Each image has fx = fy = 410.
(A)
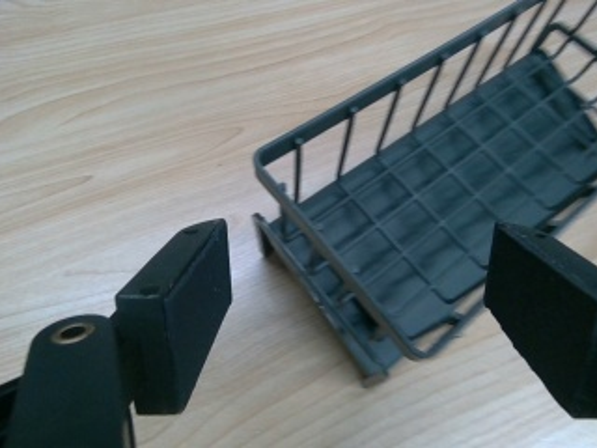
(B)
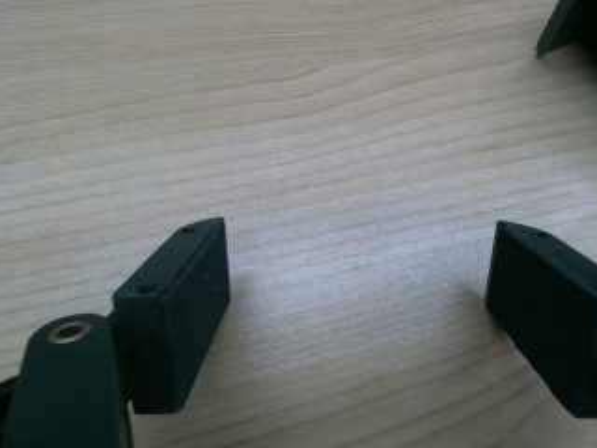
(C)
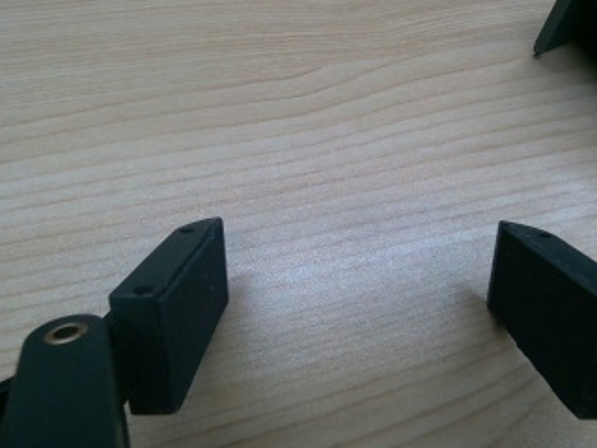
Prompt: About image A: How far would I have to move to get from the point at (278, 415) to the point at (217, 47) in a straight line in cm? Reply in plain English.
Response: Straight-line distance, the point at (278, 415) to the point at (217, 47): 25.7 cm.

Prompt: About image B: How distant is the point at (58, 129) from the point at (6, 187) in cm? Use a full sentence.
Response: The 3D distance between the point at (6, 187) and the point at (58, 129) comes to 2.5 cm.

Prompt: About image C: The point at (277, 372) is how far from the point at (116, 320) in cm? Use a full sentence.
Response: distance from the point at (116, 320) to the point at (277, 372) is roughly 4.7 cm

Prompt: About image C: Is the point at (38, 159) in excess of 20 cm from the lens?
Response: no

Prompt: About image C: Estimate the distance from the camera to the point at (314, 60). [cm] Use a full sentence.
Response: Along the camera's viewing axis, the point at (314, 60) is 15.1 cm out.

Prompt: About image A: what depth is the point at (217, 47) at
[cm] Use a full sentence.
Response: The estimated depth of the point at (217, 47) from the camera is 30.8 cm.

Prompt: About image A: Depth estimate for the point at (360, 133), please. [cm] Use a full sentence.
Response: From where the picture was taken, the point at (360, 133) is about 28.0 cm away.

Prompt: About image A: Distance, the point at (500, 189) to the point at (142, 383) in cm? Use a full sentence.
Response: The vector from the point at (500, 189) to the point at (142, 383) has a length of 23.2 cm.

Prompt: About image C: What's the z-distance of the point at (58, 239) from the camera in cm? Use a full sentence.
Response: By my estimate, the point at (58, 239) is 11.9 cm from the camera.

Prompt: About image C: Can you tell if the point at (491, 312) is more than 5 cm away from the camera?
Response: yes

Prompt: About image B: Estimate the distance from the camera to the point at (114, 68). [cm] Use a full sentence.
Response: The range from the camera to the point at (114, 68) is 15.3 cm.

